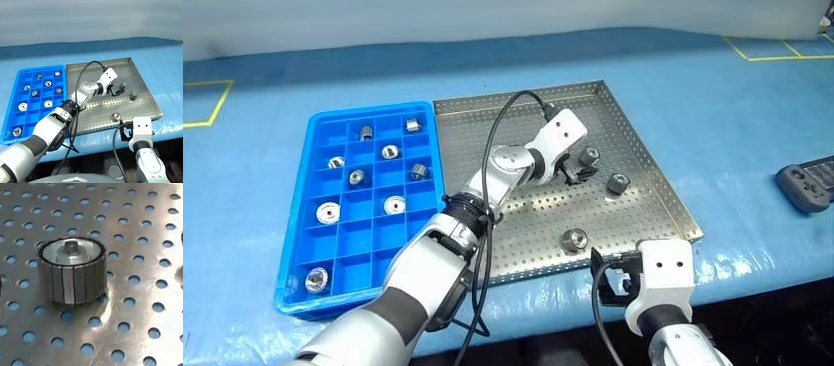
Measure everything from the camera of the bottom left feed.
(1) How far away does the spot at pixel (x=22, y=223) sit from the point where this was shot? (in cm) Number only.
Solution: 26.2
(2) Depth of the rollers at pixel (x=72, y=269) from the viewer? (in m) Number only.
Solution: 0.202
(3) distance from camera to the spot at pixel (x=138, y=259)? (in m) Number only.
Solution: 0.240
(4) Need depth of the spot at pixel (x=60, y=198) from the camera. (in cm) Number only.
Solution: 27.5
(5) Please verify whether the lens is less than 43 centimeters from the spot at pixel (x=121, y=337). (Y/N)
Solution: Y
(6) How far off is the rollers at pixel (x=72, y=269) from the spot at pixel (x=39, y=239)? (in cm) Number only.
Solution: 6.0
